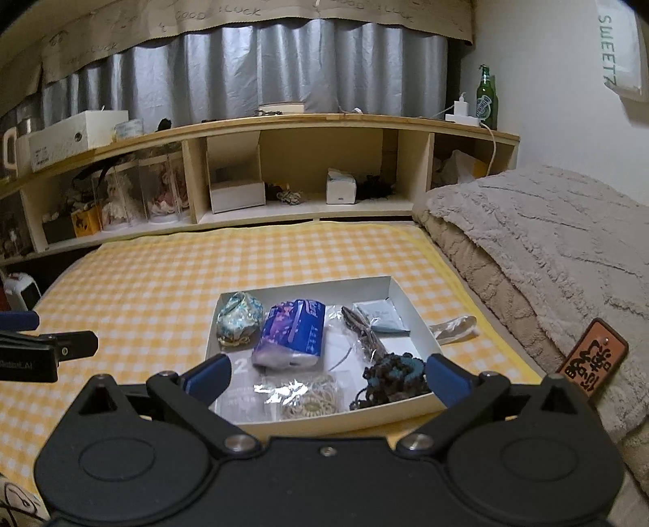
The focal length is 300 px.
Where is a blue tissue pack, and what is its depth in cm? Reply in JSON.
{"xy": [294, 326], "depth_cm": 40.9}
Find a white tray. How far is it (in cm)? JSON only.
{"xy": [420, 343], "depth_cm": 43.8}
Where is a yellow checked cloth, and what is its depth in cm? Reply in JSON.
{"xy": [147, 295], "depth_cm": 55.2}
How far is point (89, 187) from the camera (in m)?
0.73
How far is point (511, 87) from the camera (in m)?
0.74
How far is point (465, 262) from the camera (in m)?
0.62
